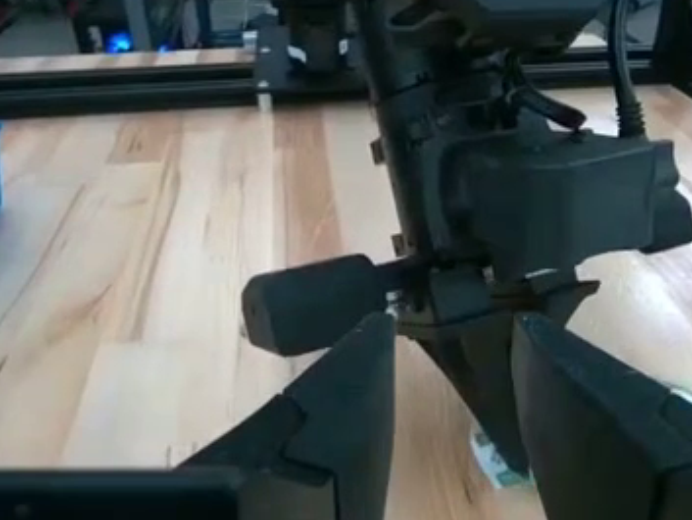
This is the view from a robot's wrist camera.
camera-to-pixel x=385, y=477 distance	9.1 cm
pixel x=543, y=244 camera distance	19.3 cm
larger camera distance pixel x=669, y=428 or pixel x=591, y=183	pixel x=591, y=183
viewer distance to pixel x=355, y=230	41.4 cm
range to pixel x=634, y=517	6.3 cm
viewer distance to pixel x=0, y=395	31.0 cm
